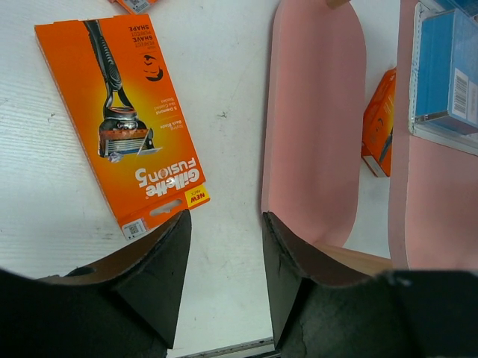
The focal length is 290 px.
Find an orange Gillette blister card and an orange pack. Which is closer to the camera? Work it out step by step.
Orange Gillette blister card: pixel (107, 63), depth ≈ 26.3 cm
Orange pack: pixel (377, 136), depth ≈ 49.2 cm
Comparison: 26.3 < 49.2
Closer: orange Gillette blister card
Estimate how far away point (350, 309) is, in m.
0.044
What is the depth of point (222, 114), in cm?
35.7
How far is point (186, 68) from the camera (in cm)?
32.9
